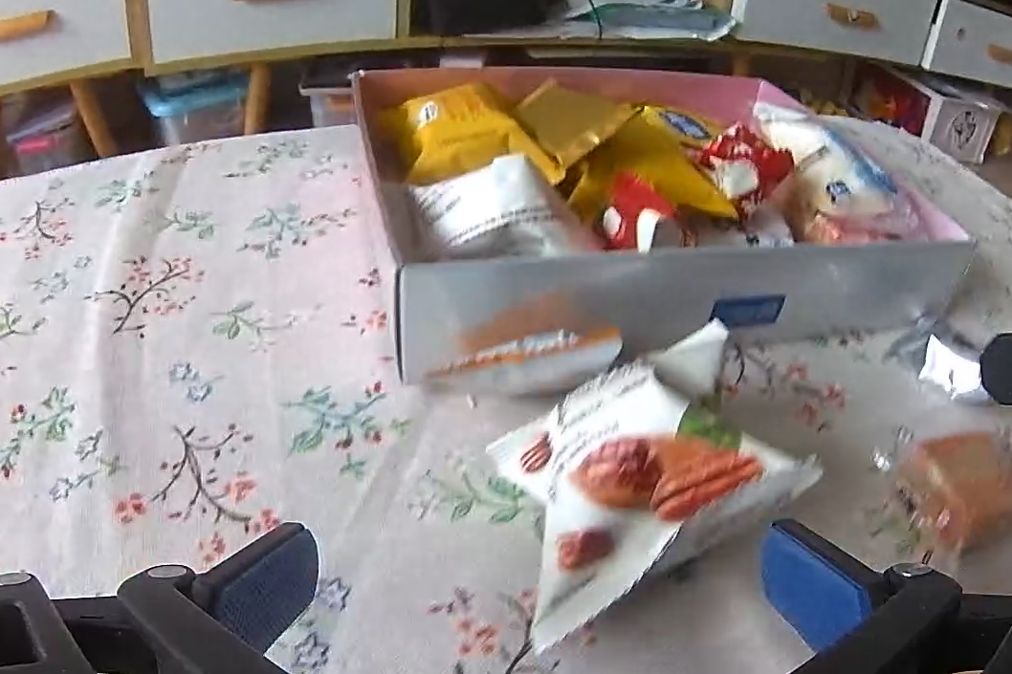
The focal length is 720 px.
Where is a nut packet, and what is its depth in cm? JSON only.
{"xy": [643, 480], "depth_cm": 16.4}
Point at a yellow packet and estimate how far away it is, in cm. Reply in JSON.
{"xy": [446, 135], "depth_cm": 29.2}
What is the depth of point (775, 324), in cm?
26.4
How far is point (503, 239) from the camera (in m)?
0.24
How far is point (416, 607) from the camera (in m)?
0.18
